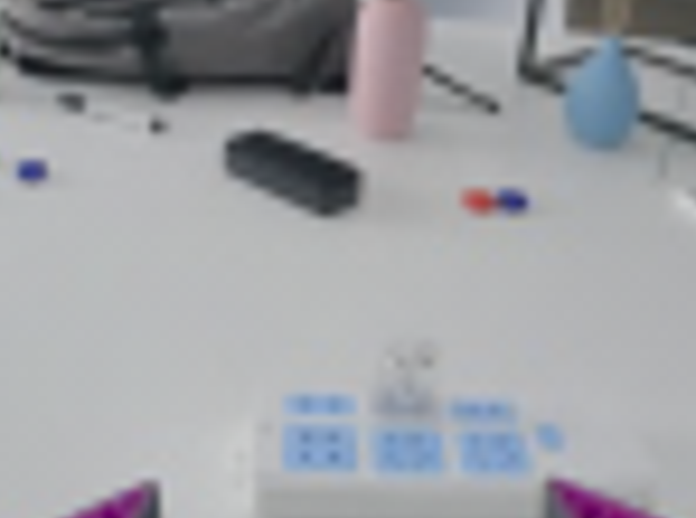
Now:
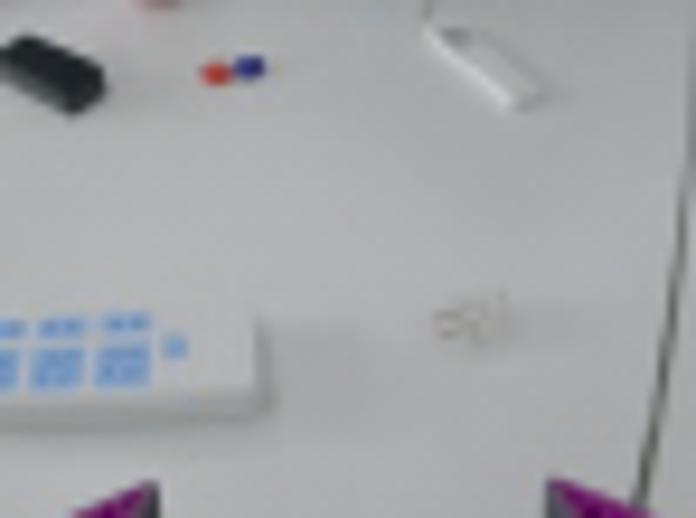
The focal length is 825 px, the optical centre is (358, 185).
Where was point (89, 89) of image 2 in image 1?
[343, 194]
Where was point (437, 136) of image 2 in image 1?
out of view
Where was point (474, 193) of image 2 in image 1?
out of view
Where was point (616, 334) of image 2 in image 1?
out of view
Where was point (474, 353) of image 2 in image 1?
out of view
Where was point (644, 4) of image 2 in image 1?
out of view
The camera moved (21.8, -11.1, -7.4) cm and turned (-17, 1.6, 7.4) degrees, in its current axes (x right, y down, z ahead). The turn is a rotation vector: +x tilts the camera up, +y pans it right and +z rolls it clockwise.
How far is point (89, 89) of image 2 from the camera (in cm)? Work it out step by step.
Match in image 1: (343, 194)
Lens distortion: too large to triangulate
Depth by eye ~ 76.5 cm
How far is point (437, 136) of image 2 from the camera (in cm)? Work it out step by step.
Match in image 1: out of view, so can't triangulate
Depth by eye ~ 74.6 cm
